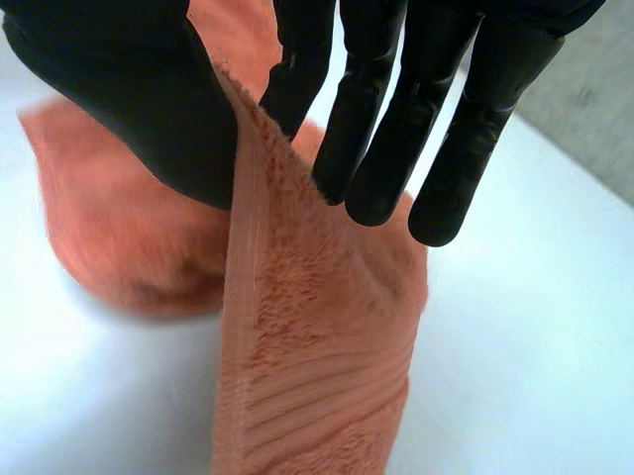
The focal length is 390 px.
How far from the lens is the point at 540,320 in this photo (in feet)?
1.193

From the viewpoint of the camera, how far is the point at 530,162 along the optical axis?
49.8 centimetres

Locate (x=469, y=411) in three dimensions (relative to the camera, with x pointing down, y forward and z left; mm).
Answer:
(134, 293, -118)

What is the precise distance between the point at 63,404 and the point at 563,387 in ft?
1.220

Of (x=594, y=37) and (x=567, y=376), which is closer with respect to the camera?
(x=567, y=376)

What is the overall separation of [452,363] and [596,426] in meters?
0.135

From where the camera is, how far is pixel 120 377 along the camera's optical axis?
22.6 cm

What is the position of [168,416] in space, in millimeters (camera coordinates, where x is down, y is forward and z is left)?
(105, 224, 84)

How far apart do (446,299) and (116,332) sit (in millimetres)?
261

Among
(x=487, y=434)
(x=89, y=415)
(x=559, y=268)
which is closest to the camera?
(x=89, y=415)

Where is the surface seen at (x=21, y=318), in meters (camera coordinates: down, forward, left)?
(0.049, 0.228, 0.172)

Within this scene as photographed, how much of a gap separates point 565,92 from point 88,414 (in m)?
0.678

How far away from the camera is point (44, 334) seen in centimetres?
22.6

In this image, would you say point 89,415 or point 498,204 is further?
point 498,204

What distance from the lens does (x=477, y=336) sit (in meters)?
0.333

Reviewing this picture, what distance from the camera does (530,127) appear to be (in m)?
0.570

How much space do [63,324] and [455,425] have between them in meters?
0.272

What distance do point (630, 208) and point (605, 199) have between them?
49mm

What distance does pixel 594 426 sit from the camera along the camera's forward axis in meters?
0.318

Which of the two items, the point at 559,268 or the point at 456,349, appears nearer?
the point at 456,349

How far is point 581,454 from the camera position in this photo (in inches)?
11.81

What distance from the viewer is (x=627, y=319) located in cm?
40.0

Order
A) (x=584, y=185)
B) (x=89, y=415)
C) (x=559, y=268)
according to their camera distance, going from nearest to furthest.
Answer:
1. (x=89, y=415)
2. (x=559, y=268)
3. (x=584, y=185)
